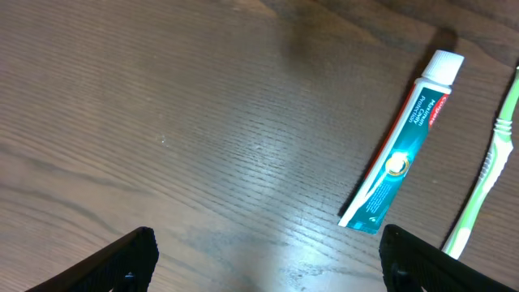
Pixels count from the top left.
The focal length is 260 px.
Prompt: If a conveyor moved the teal toothpaste tube sideways until it reached the gripper, would it carry the teal toothpaste tube right or left in the camera image?
Response: left

Prompt: Left or right: which direction should I push the teal toothpaste tube to widen its gap from the photo's centre line?
Response: right

